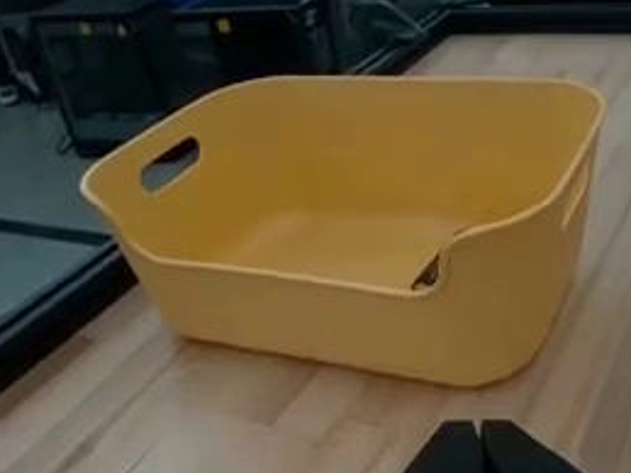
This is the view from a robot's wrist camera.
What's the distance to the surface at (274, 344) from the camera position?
About 32.5 cm.

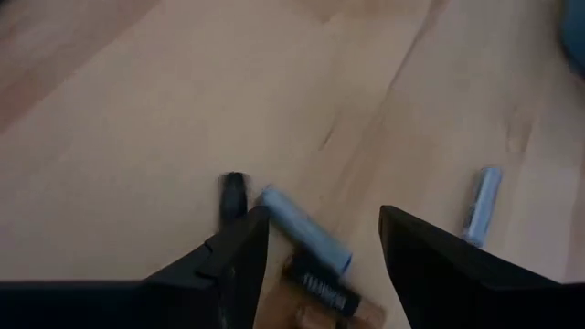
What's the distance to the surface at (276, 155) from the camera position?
About 12.7 cm.

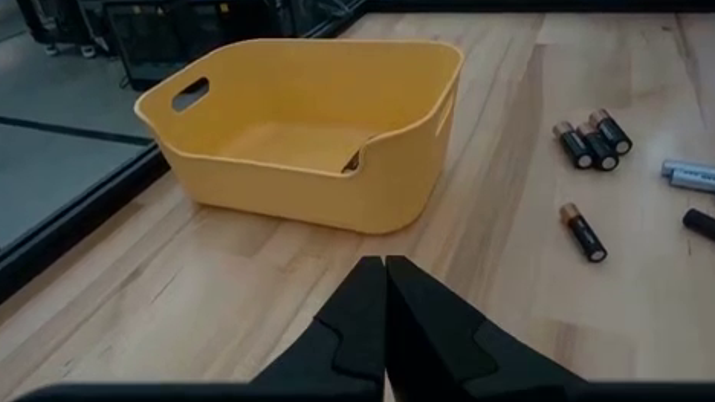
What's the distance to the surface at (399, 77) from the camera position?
About 37.1 cm.

